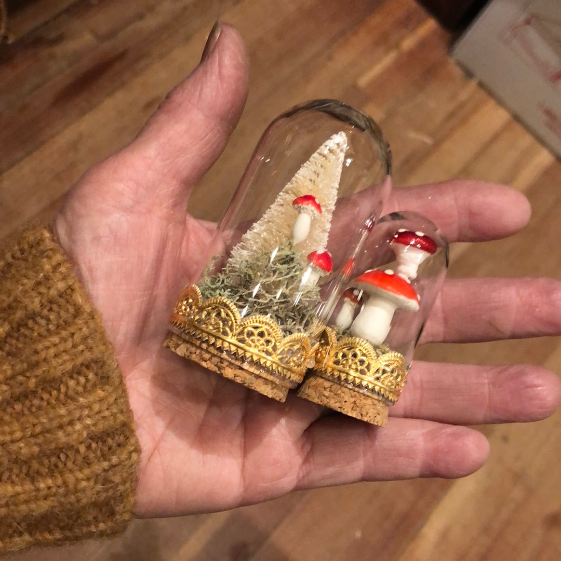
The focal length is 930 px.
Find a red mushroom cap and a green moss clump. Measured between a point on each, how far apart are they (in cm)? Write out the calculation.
Red mushroom cap: pixel (389, 288), depth ~ 26.6 cm
Green moss clump: pixel (268, 289), depth ~ 26.7 cm
Difference in the image plane ~ 3.5 cm
Depth difference = 26.7 - 26.6 = 0.1 cm
Total distance = sqrt(difference in the image plane**2 + depth difference**2) = sqrt(3.5**2 + 0.1**2) = 3.5 cm
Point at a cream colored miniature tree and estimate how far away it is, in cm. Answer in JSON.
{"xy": [276, 253], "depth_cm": 27.3}
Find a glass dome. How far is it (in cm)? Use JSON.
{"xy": [298, 255], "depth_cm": 27.4}
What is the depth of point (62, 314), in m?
0.264
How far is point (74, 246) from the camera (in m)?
0.275
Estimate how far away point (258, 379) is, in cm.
25.4
